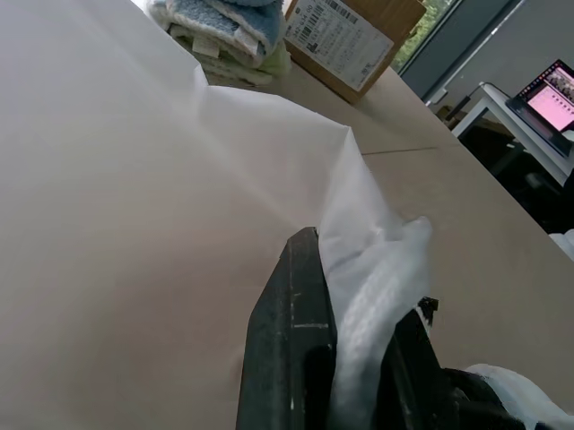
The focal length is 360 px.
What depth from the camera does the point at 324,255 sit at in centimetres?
7.2

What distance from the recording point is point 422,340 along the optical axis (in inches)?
2.41

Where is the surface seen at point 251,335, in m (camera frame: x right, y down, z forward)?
(-0.006, 0.022, 0.064)

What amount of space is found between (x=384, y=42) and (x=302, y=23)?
9.9cm

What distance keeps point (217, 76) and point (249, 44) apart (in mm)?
50

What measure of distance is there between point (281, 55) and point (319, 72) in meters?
0.09

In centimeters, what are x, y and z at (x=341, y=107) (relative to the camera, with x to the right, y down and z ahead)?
(6.7, -13.4, 43.3)

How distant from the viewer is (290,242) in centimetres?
7.7

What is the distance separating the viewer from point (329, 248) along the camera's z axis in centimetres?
7.3

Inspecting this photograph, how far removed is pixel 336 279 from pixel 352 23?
410 millimetres

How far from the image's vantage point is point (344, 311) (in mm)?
62

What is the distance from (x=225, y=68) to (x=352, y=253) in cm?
31.4

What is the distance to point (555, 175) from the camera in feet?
3.48

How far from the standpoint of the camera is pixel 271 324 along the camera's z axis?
6.1 centimetres

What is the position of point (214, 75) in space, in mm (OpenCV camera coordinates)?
(-69, -136, 339)

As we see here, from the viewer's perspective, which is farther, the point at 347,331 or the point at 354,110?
the point at 354,110

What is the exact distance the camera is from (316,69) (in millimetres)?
441

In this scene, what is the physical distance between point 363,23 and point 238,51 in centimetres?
16.7

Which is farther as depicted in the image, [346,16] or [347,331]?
[346,16]

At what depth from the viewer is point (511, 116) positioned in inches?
46.02
